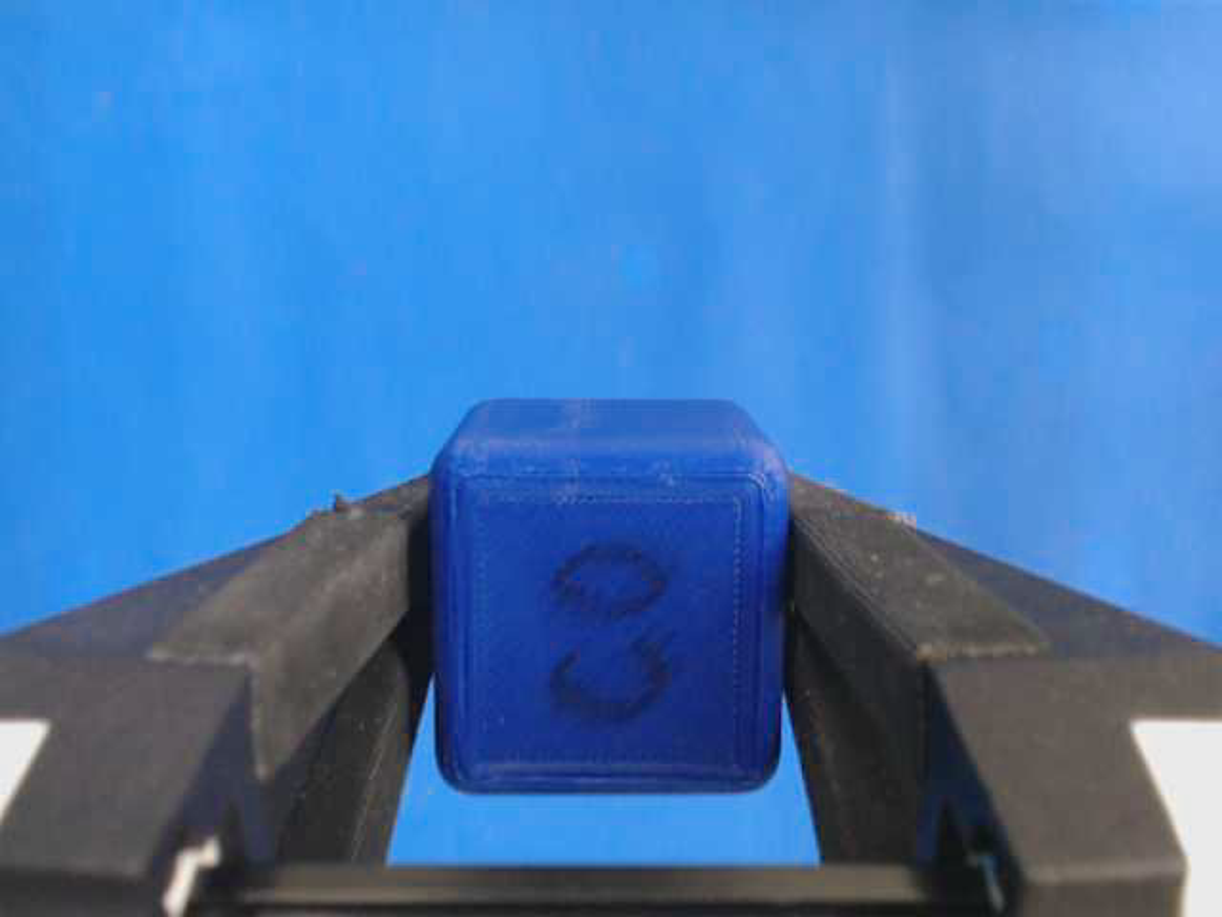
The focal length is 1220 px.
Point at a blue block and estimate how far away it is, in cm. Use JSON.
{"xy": [611, 595], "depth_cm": 13.1}
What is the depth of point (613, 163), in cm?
37.8
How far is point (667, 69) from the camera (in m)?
0.376
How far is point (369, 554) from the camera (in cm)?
12.3
